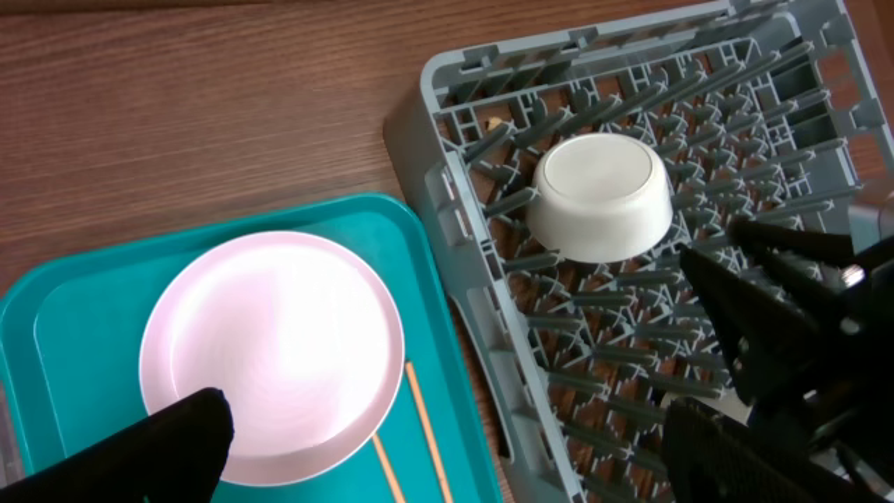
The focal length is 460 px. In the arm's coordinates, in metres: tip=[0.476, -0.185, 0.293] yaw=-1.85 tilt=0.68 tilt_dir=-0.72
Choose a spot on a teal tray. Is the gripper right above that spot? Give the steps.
Teal tray: at (81, 301)
Where the gripper would land: (328, 344)
Offset right in the picture ≈ -0.171 m
Offset up in the picture ≈ 0.030 m
Picture right, in the arm's axes = (cos(yaw), sin(yaw)) = (cos(-1.85), sin(-1.85)) = (-0.276, -0.961)
Picture up, in the arm's axes = (-sin(yaw), cos(yaw)) = (0.961, -0.276)
Move = offset right × picture right + offset up × picture up = -0.171 × (-0.276, -0.961) + 0.030 × (0.961, -0.276) = (0.076, 0.156) m
Target = tip + move = (0.476, -0.185) + (0.076, 0.156) = (0.552, -0.029) m
Length of the move = √(0.076² + 0.156²) = 0.174 m
Lined up (within 0.02 m)? 0.174 ≥ 0.02, so no
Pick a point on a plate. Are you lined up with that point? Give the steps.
Plate: at (274, 329)
Where the gripper would land: (328, 344)
Offset right in the picture ≈ -0.042 m
Offset up in the picture ≈ 0.011 m
Picture right, in the arm's axes = (cos(yaw), sin(yaw)) = (cos(-1.85), sin(-1.85)) = (-0.276, -0.961)
Picture up, in the arm's axes = (-sin(yaw), cos(yaw)) = (0.961, -0.276)
Move = offset right × picture right + offset up × picture up = -0.042 × (-0.276, -0.961) + 0.011 × (0.961, -0.276) = (0.022, 0.037) m
Target = tip + move = (0.476, -0.185) + (0.022, 0.037) = (0.498, -0.148) m
Length of the move = √(0.022² + 0.037²) = 0.043 m
Lined up (within 0.02 m)? 0.043 ≥ 0.02, so no
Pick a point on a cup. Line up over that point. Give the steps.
Cup: at (601, 211)
Where the gripper would land: (328, 344)
Offset right in the picture ≈ 0.189 m
Offset up in the picture ≈ 0.103 m
Picture right, in the arm's axes = (cos(yaw), sin(yaw)) = (cos(-1.85), sin(-1.85)) = (-0.276, -0.961)
Picture up, in the arm's axes = (-sin(yaw), cos(yaw)) = (0.961, -0.276)
Move = offset right × picture right + offset up × picture up = 0.189 × (-0.276, -0.961) + 0.103 × (0.961, -0.276) = (0.047, -0.210) m
Target = tip + move = (0.476, -0.185) + (0.047, -0.210) = (0.523, -0.395) m
Length of the move = √(0.047² + (-0.210)²) = 0.215 m
Lined up before moving (within 0.02 m)? 0.215 ≥ 0.02, so no
